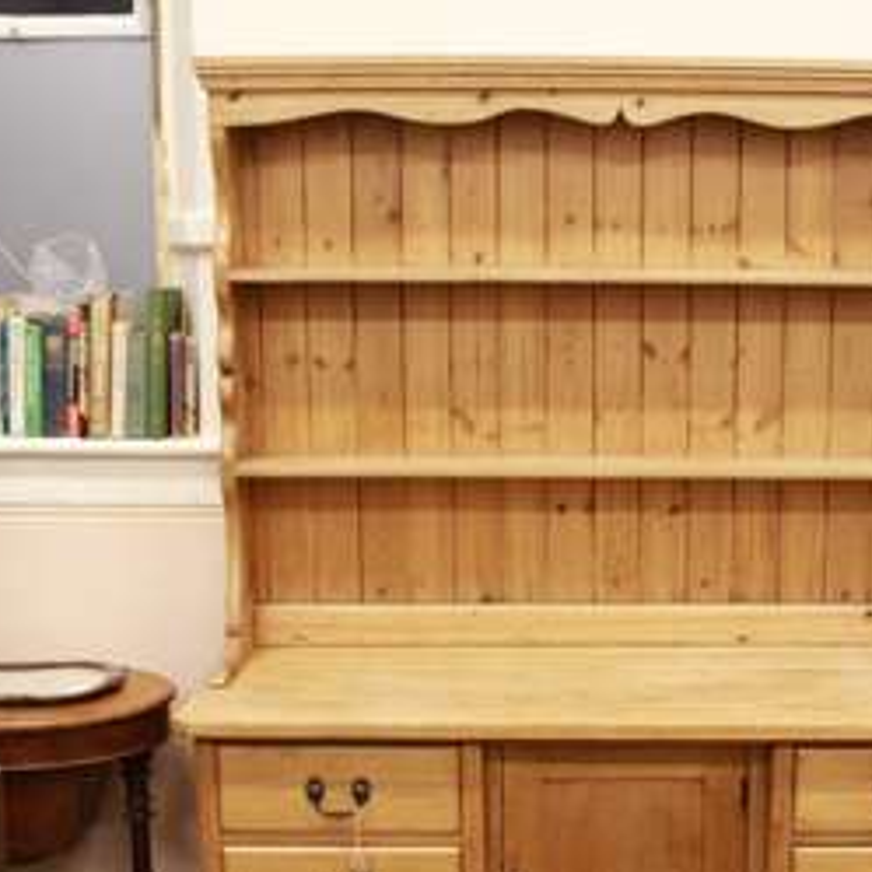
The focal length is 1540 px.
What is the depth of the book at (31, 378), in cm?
280.9
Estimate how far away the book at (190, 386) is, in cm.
281.4
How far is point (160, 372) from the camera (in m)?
2.787
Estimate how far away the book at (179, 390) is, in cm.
280.8
